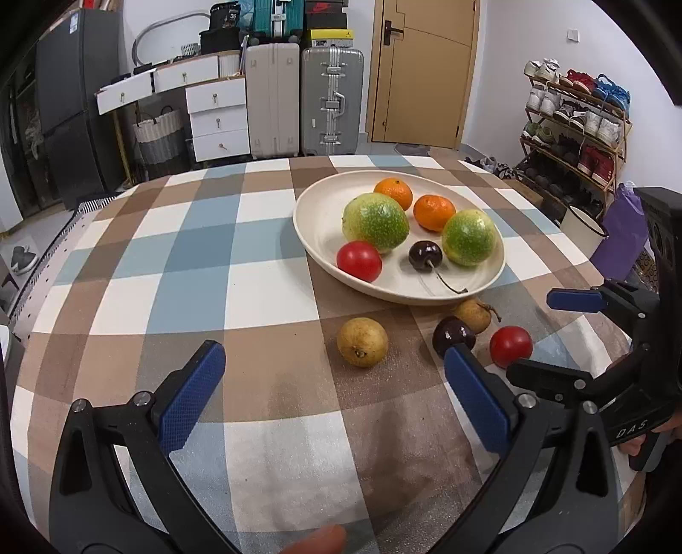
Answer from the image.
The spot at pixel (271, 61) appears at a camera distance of 104 cm.
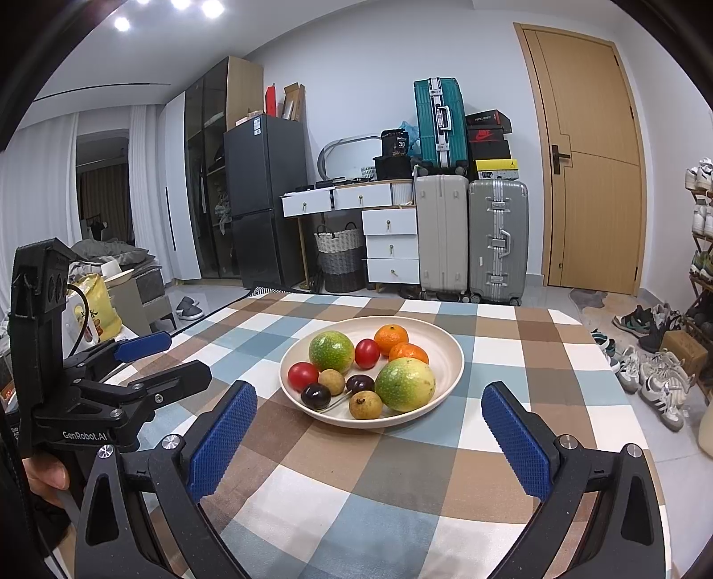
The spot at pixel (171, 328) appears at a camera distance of 158 cm.
